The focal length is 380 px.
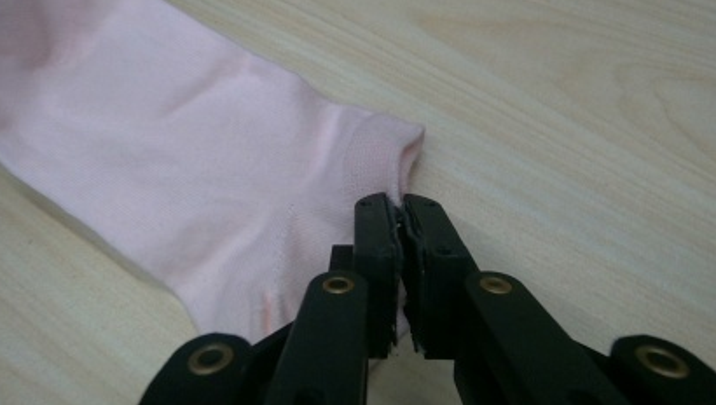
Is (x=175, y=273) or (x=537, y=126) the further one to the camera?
(x=537, y=126)

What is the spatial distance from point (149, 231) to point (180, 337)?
3.2 centimetres

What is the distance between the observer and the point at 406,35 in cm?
14.6

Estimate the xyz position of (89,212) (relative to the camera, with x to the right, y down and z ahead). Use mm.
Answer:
(-82, 3, 115)

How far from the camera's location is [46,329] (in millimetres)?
116

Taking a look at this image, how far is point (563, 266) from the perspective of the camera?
0.11 metres

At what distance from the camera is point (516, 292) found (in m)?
0.07

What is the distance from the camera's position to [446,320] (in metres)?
0.07

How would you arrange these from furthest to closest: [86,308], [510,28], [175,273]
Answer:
[510,28] > [86,308] > [175,273]

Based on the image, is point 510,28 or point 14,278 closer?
point 14,278

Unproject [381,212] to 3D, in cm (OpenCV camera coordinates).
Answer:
(0.6, 0.2, 9.0)

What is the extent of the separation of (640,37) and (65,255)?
217 mm

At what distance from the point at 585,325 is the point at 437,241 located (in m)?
0.06

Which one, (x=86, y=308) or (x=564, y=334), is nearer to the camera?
(x=564, y=334)

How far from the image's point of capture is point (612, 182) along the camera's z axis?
121mm

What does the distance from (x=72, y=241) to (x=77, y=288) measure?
16 mm

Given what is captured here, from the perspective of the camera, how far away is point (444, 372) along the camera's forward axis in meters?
0.11

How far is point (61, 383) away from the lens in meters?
0.11

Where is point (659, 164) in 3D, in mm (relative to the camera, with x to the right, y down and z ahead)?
(99, -12, 123)

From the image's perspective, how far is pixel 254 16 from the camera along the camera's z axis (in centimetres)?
15.4

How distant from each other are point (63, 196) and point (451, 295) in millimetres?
115

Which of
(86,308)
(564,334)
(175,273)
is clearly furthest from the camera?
(86,308)
